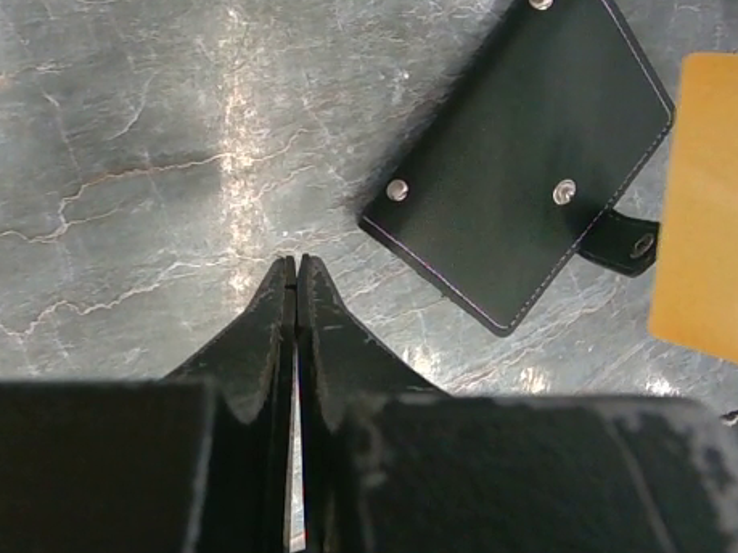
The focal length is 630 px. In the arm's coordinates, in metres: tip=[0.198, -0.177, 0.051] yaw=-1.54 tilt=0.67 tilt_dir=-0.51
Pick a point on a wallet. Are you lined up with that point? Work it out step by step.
Wallet: pixel (513, 184)
Going straight down, the gripper lands at: (243, 218)
Offset right in the image ≈ 0.087 m
Offset up in the image ≈ 0.004 m
Image right, in the arm's axes = (cos(yaw), sin(yaw)) = (cos(-1.54), sin(-1.54)) = (0.031, -1.000)
Image up, in the arm's axes = (-sin(yaw), cos(yaw)) = (1.000, 0.031)
Move = offset right × image right + offset up × image up = 0.087 × (0.031, -1.000) + 0.004 × (1.000, 0.031) = (0.007, -0.087) m
New position = tip + move = (0.198, -0.177) + (0.007, -0.087) = (0.205, -0.264) m
Distance to move = √(0.007² + (-0.087)²) = 0.087 m
Lined up (within 0.02 m)? 0.087 ≥ 0.02, so no
